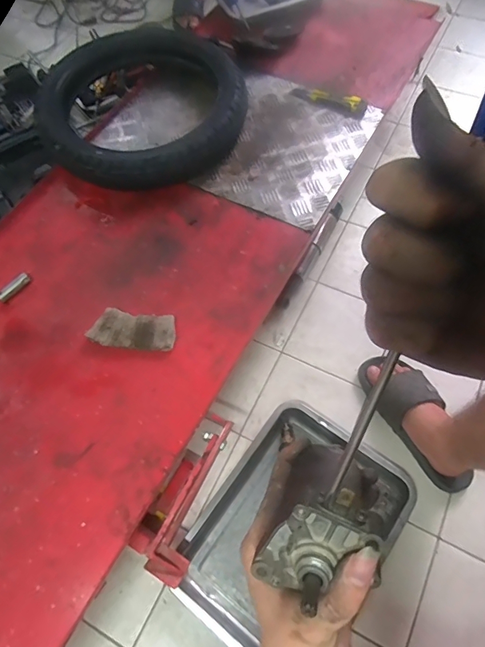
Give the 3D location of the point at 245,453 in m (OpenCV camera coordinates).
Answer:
(0.005, 0.255, 0.854)

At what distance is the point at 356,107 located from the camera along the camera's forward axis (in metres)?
1.021

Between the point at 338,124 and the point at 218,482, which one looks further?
the point at 338,124

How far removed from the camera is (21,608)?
618 millimetres

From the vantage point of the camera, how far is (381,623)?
718mm

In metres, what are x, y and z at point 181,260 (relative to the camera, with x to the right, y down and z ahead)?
(-0.124, -0.128, 0.876)

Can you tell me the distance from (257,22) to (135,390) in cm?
102.8

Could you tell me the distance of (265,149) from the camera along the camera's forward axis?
39.68 inches

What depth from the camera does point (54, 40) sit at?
65.04 inches

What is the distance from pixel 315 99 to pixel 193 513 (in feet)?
3.210

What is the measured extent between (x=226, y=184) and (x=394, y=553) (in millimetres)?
795

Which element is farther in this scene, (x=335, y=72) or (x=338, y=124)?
(x=335, y=72)

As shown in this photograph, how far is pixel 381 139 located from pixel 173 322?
87.7 cm

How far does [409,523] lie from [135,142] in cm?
100.7

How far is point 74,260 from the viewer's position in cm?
90.3

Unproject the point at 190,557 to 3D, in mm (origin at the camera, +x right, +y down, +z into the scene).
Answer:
(-92, 412, 765)

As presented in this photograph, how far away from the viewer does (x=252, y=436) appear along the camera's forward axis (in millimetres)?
874

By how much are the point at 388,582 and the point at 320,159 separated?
838mm

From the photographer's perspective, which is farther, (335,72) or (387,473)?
(335,72)

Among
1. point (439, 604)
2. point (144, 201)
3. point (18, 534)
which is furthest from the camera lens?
point (144, 201)

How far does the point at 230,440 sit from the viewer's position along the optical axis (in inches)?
34.18

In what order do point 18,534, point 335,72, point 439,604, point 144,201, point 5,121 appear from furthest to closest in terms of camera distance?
point 5,121
point 335,72
point 144,201
point 439,604
point 18,534

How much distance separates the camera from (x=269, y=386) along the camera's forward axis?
0.934 m
